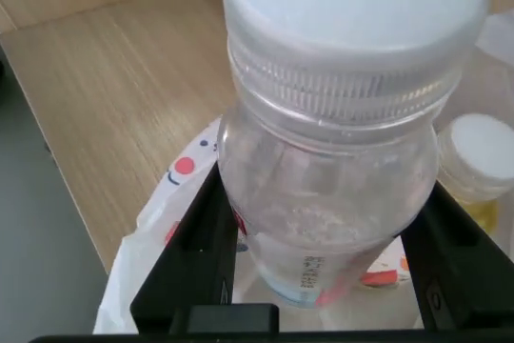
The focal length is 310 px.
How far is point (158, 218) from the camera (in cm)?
15.6
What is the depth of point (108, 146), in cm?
33.0
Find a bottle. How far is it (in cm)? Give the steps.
Location: (484, 157)
Opposite edges: (446, 127), (509, 190)
Span in the image = sqrt((509 - 446)^2 + (190 - 127)^2) = 89 px
True span: about 3.7 cm
Distance = focal length * true span / span in the image = 310 * 3.7 / 89 = 12.9 cm
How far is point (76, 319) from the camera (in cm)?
84.9
